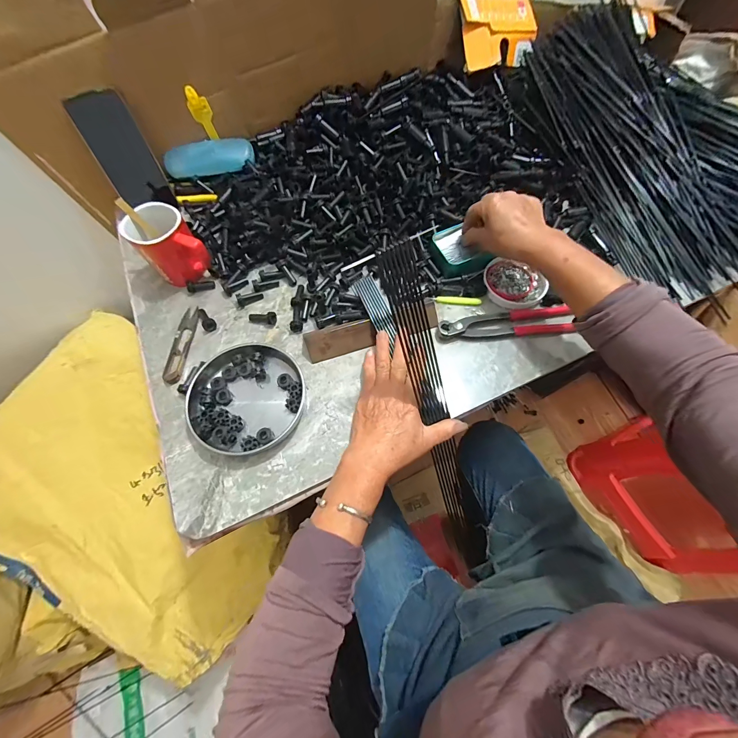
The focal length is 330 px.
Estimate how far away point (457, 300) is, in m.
0.46
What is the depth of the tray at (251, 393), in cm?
40.6
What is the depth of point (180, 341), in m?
0.45
